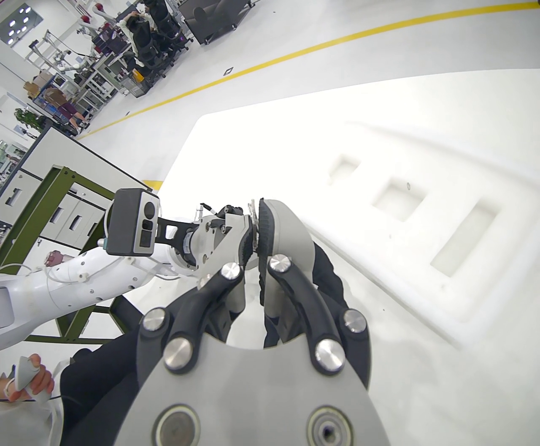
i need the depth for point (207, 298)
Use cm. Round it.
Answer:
about 7 cm
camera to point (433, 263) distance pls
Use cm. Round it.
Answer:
about 21 cm
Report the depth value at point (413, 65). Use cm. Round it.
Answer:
about 111 cm
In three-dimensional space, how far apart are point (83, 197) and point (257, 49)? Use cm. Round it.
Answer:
about 232 cm
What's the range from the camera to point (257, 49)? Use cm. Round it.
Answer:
about 224 cm
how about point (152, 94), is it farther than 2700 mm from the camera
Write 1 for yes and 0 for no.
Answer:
1
